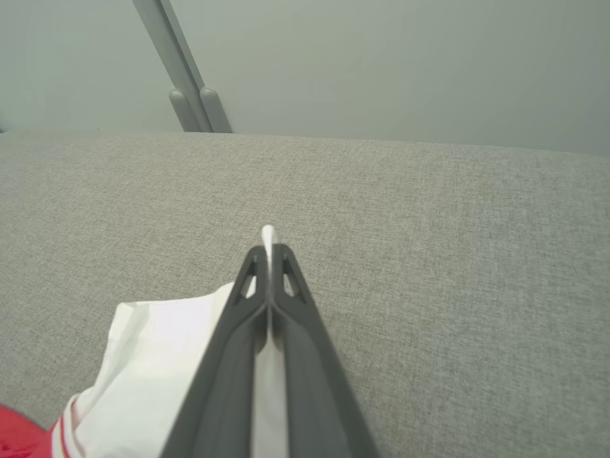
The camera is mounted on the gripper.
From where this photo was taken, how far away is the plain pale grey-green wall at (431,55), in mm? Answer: About 435 mm from the camera.
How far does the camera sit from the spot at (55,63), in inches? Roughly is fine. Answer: The camera is 25 in from the spot at (55,63).
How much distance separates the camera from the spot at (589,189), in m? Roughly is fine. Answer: Approximately 0.21 m.
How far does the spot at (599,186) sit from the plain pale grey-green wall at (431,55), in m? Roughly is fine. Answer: 0.30 m or so.
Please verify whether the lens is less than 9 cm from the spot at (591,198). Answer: no
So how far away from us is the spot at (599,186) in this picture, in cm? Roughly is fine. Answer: I'd estimate 21 cm.
